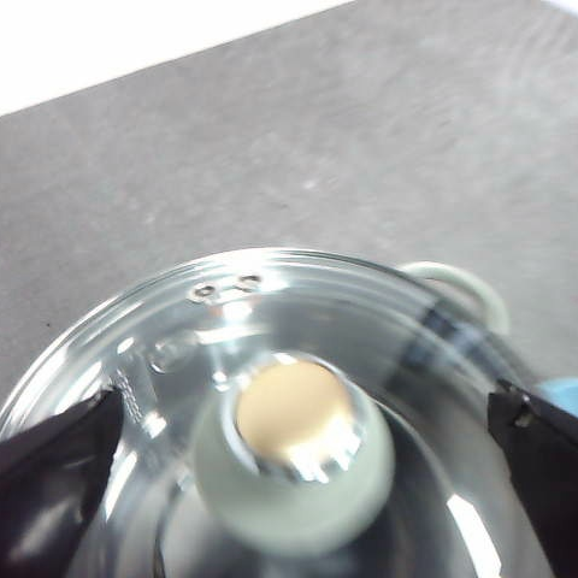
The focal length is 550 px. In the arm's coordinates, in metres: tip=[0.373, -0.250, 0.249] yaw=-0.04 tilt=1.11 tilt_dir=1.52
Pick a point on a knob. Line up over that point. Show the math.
Knob: at (294, 452)
Spot straight below the gripper: (303, 502)
Gap right in the picture ≈ -0.003 m
Gap up in the picture ≈ 0.007 m
Picture right, in the arm's axes = (cos(yaw), sin(yaw)) = (cos(-0.04), sin(-0.04)) = (0.999, -0.040)
Picture up, in the arm's axes = (-sin(yaw), cos(yaw)) = (0.040, 0.999)
Move = gap right × picture right + gap up × picture up = -0.003 × (0.999, -0.040) + 0.007 × (0.040, 0.999) = (-0.003, 0.007) m
Goal = tip + move = (0.373, -0.250) + (-0.003, 0.007) = (0.370, -0.243) m
Length of the move = √((-0.003)² + 0.007²) = 0.008 m
Lined up to begin with (within 0.02 m)? 0.008 < 0.02, so yes
